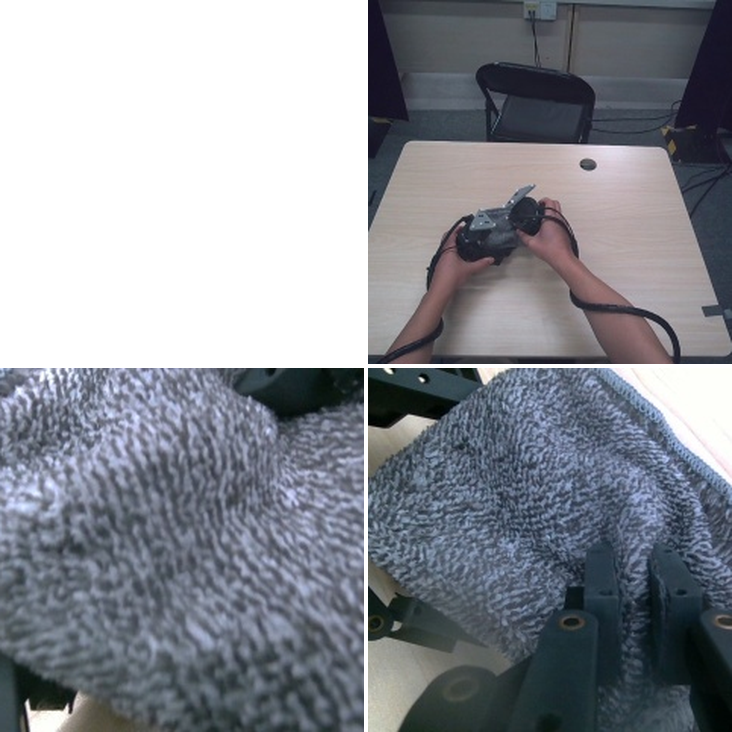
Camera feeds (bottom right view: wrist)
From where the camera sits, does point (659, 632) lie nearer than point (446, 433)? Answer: yes
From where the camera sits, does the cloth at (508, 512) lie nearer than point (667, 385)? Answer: yes
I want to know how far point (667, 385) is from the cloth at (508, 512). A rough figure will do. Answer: approximately 0.16 m
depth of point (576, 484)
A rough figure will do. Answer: approximately 0.09 m
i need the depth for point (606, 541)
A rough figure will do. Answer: approximately 0.09 m
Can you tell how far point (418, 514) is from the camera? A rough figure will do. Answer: approximately 0.09 m
